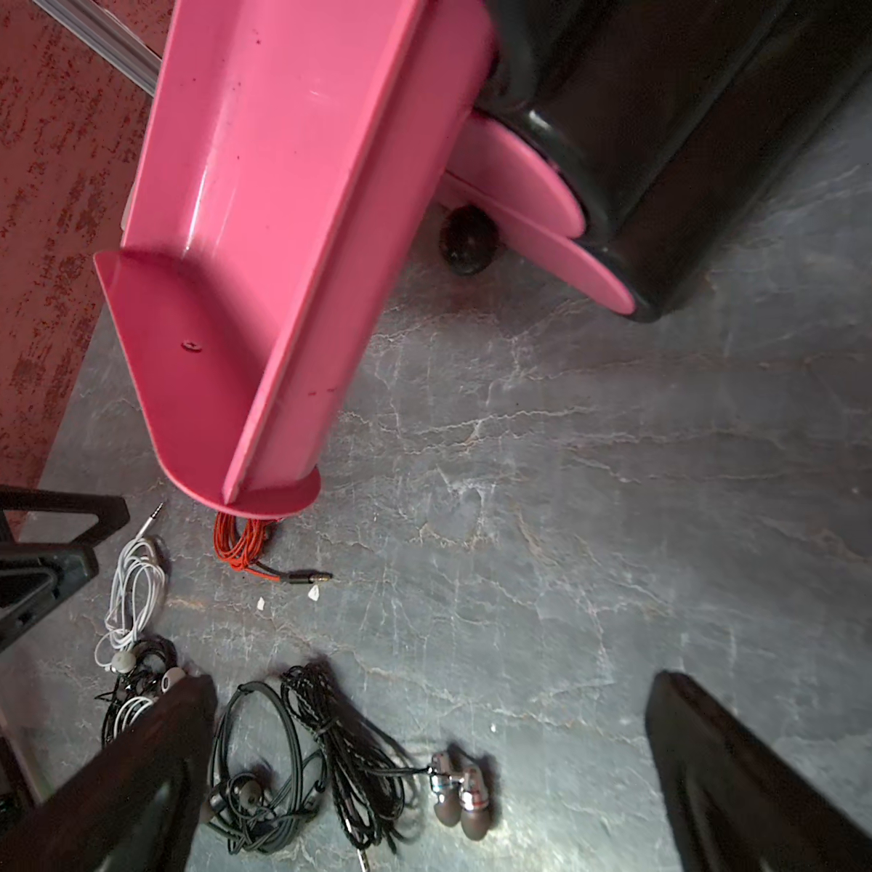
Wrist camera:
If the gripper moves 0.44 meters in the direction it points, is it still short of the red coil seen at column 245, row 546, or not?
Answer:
no
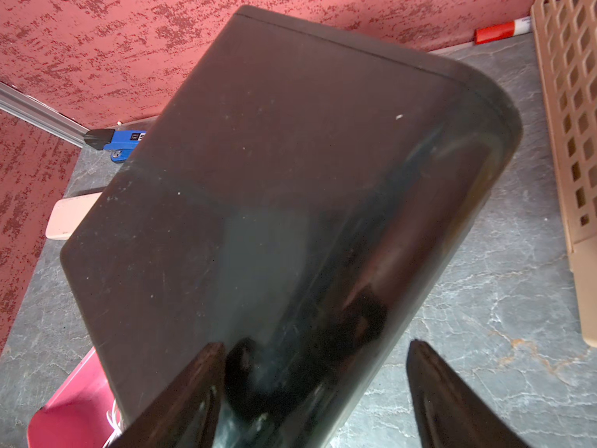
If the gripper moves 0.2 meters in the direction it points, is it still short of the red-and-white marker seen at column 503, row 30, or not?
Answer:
yes
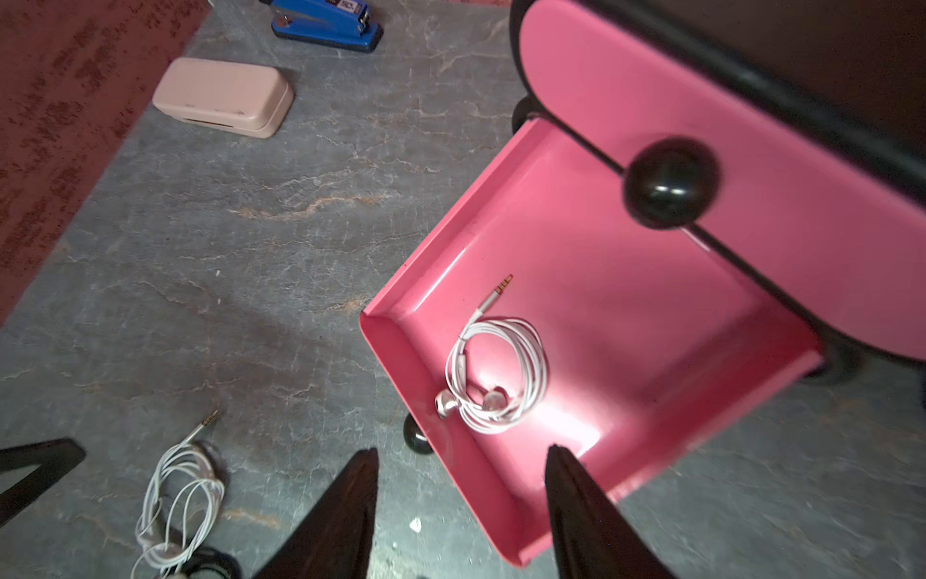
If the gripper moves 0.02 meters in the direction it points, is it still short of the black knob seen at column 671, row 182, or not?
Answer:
yes
